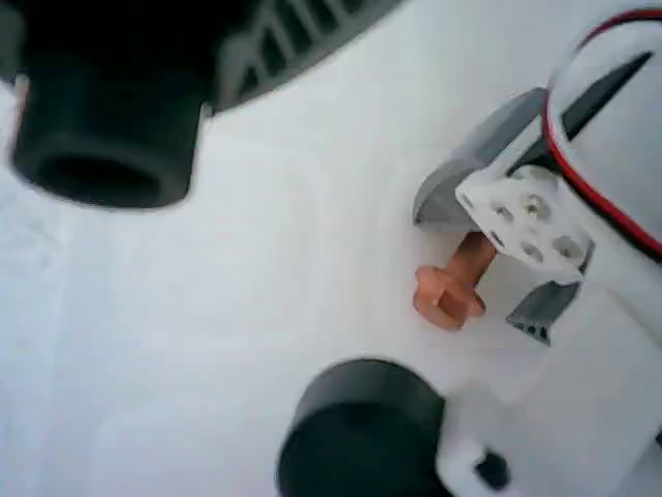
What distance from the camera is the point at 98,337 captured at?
0.279 meters

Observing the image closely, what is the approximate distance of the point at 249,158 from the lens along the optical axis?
10.77 inches

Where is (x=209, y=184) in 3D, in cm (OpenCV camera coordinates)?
(-7.8, -3.8, 27.5)

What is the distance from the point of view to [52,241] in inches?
10.88

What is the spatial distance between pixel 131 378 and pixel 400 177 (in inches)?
7.87

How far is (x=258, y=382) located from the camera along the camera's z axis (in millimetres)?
281

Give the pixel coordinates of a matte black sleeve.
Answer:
[103, 155]

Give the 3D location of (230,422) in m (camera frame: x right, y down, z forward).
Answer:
(-0.068, 0.105, 0.282)

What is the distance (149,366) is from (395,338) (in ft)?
0.486

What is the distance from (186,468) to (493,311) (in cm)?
20.8

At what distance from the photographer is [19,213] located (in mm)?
275

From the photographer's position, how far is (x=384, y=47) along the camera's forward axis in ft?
0.884

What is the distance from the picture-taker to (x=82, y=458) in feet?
0.926

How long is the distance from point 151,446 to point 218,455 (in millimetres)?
41

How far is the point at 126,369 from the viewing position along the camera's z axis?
0.920 ft
